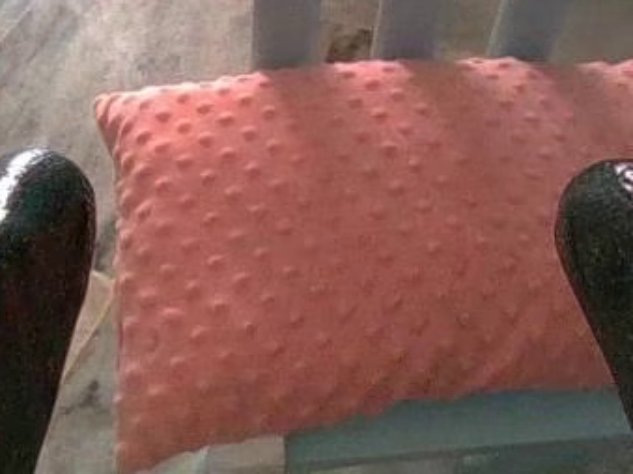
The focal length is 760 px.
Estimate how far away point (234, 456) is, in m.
0.45
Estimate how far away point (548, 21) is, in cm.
55.0
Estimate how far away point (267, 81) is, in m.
0.52
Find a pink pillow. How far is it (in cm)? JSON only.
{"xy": [335, 247], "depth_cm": 45.0}
